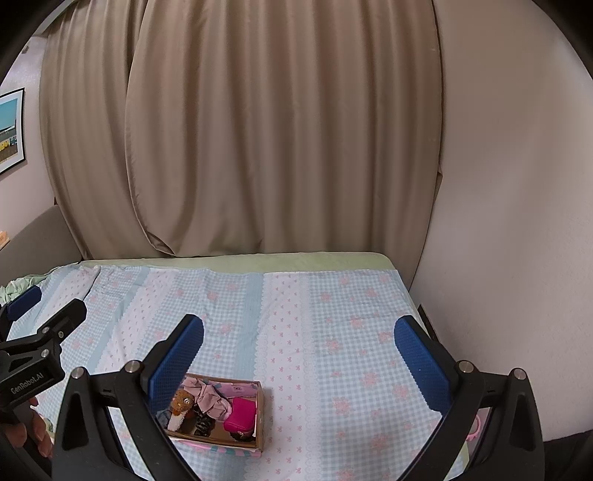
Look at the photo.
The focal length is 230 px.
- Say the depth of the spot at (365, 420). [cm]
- approximately 37.0 centimeters
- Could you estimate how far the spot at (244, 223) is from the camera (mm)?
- approximately 845 millimeters
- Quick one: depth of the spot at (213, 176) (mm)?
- approximately 752 millimeters
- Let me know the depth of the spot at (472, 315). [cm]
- approximately 52.5 centimeters
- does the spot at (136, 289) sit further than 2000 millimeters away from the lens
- no
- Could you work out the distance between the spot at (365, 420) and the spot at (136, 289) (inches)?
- approximately 33.5 inches
